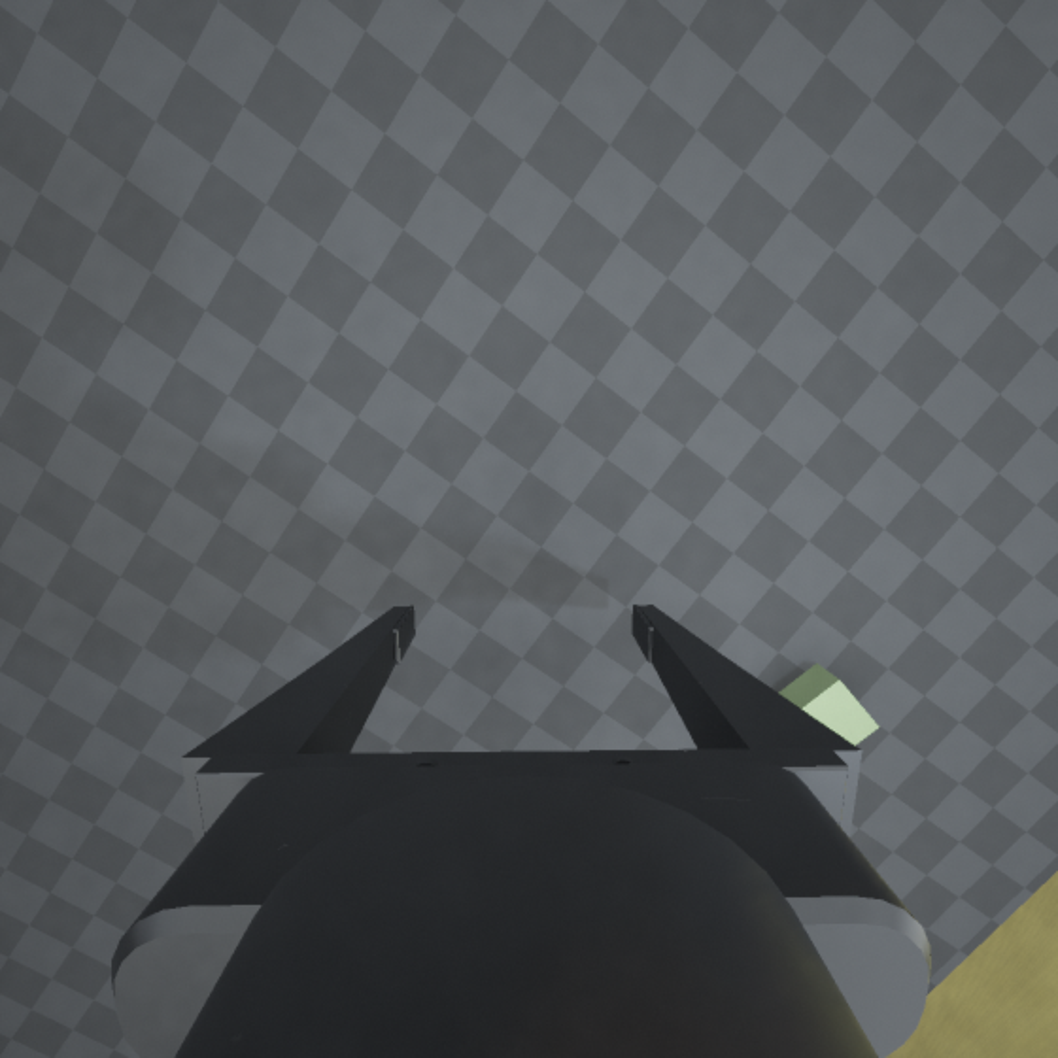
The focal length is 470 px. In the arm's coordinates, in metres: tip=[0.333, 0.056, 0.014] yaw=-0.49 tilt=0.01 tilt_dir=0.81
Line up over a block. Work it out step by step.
Block: at (830, 703)
Where the gripper would land: (523, 600)
Error right in the picture ≈ 0.125 m
Error up in the picture ≈ -0.040 m
Picture right, in the arm's axes = (cos(yaw), sin(yaw)) = (cos(-0.49), sin(-0.49)) = (0.882, -0.471)
Picture up, in the arm's axes = (-sin(yaw), cos(yaw)) = (0.471, 0.882)
Move = error right × picture right + error up × picture up = 0.125 × (0.882, -0.471) + (-0.040) × (0.471, 0.882) = (0.091, -0.094) m
Target = tip + move = (0.333, 0.056) + (0.091, -0.094) = (0.424, -0.038) m
Distance to move = √(0.091² + (-0.094)²) = 0.131 m
Lined up to begin with (within 0.02 m)? 0.131 ≥ 0.02, so no
